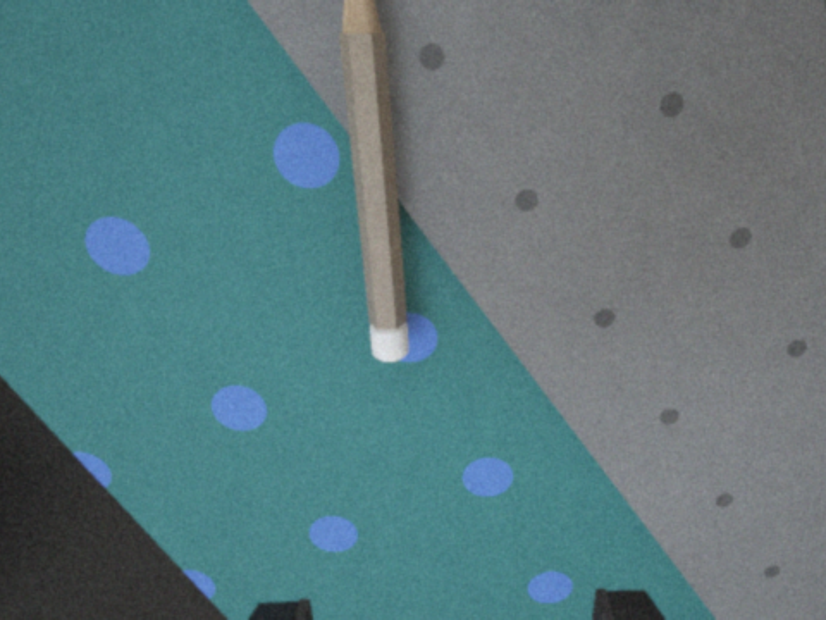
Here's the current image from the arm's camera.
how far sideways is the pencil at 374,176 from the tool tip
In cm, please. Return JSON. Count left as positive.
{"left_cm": 1.5}

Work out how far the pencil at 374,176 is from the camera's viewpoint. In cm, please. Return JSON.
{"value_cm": 13.2}

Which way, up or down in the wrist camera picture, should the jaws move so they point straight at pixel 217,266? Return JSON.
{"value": "up"}

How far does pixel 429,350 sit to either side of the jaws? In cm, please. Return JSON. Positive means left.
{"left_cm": 0.5}

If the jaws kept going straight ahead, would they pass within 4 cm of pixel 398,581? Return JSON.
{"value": false}

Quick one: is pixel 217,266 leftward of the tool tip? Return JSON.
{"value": true}

